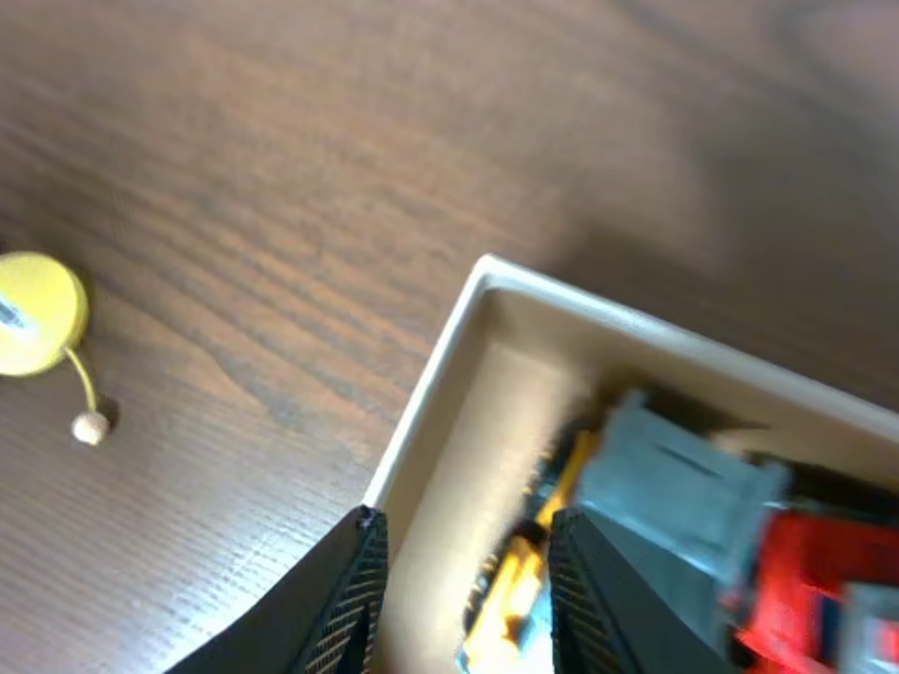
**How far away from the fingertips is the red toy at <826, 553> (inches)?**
5.5

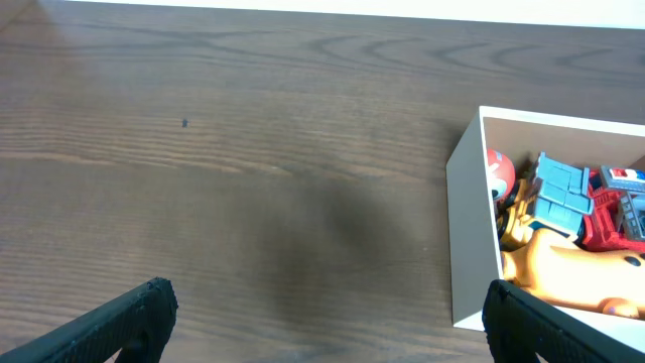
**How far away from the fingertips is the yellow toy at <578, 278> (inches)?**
9.6

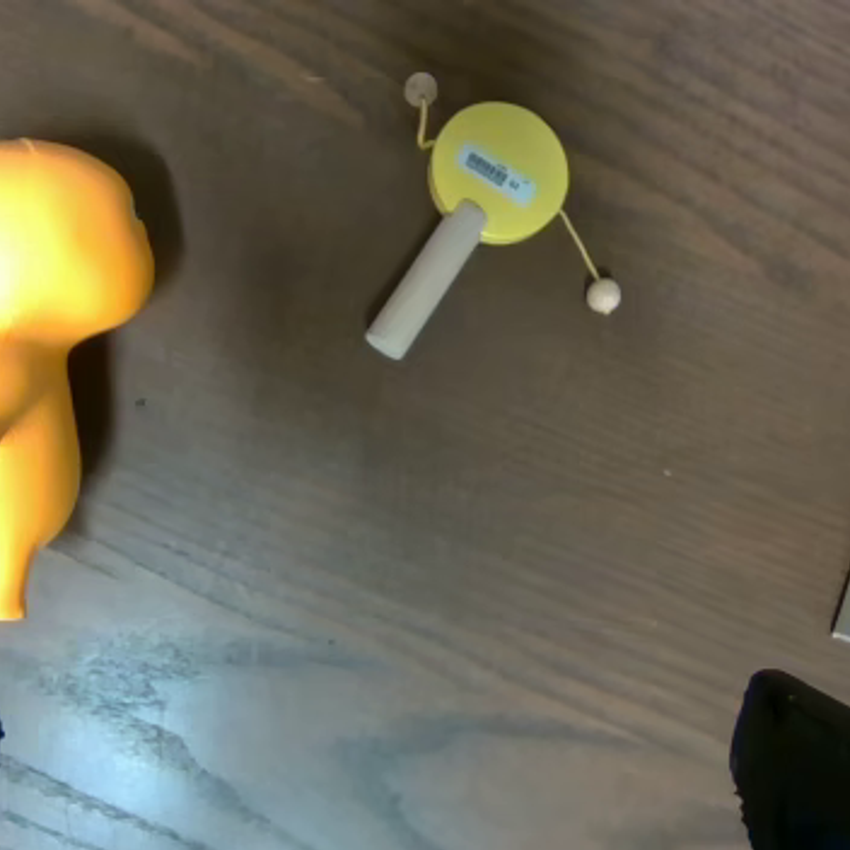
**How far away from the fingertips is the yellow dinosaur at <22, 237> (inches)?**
6.7

